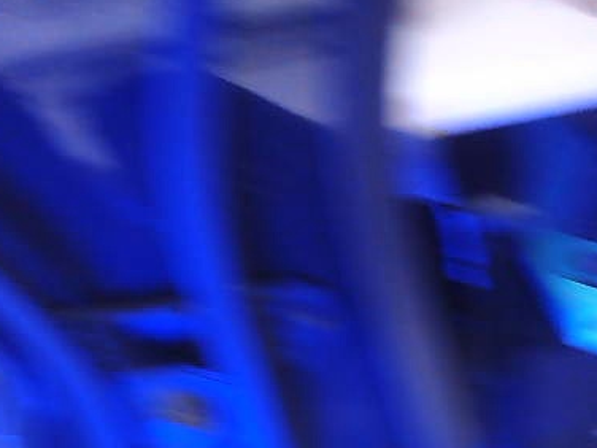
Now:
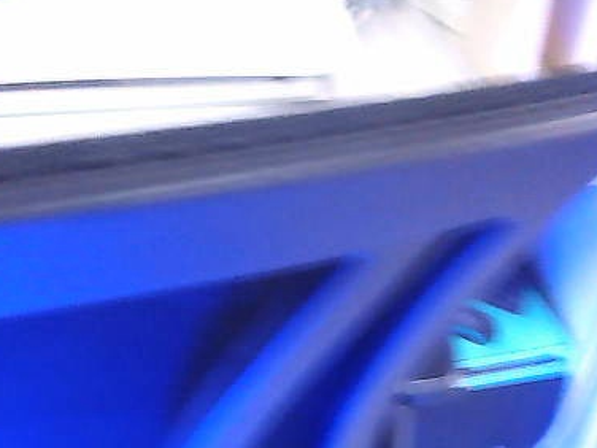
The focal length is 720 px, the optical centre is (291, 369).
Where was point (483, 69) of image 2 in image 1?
out of view
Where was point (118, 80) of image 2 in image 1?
hidden
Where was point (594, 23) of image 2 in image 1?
out of view
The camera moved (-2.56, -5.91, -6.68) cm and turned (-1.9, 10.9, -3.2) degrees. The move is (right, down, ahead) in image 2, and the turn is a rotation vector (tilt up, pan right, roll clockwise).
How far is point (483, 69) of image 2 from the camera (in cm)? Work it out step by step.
Match in image 1: out of view, so can't triangulate
Depth ≈ 80.1 cm
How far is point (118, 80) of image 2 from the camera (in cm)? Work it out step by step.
Match in image 1: hidden, so can't triangulate
Depth ≈ 74.4 cm
